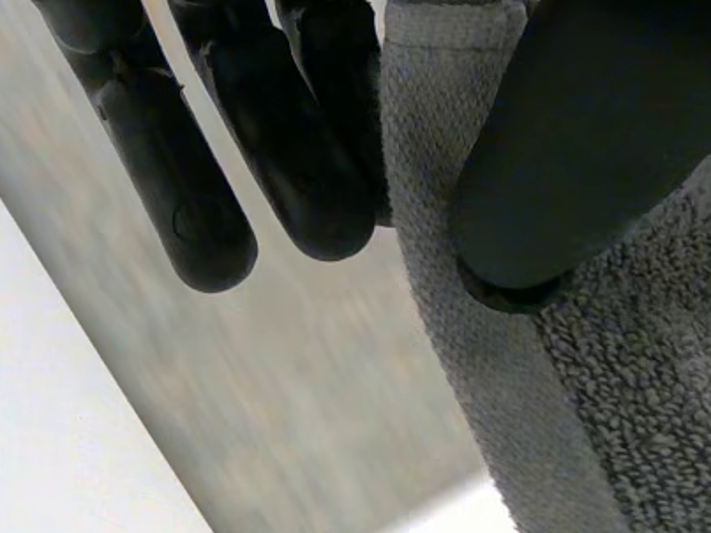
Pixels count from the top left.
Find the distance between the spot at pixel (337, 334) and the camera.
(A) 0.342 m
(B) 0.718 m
B
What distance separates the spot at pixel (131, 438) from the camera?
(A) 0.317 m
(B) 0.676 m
B
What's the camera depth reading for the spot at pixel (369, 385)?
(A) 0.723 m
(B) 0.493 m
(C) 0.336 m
A
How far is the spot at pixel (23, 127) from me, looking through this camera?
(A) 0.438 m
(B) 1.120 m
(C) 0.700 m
C
